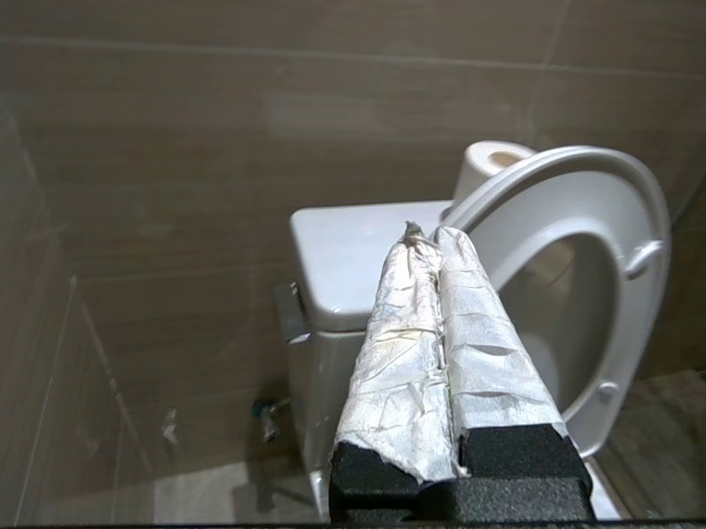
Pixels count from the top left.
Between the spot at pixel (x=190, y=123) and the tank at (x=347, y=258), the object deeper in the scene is the spot at pixel (x=190, y=123).
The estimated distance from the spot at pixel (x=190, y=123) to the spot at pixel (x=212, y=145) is four centimetres.
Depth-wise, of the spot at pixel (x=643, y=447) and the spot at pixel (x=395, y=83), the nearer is the spot at pixel (x=395, y=83).
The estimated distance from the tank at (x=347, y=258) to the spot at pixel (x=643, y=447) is one hundred twelve centimetres.
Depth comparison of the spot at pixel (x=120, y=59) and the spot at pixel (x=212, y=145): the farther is the spot at pixel (x=212, y=145).
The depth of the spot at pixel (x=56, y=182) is fifty-seven centimetres.
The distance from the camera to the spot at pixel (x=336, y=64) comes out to fifty-six centimetres.
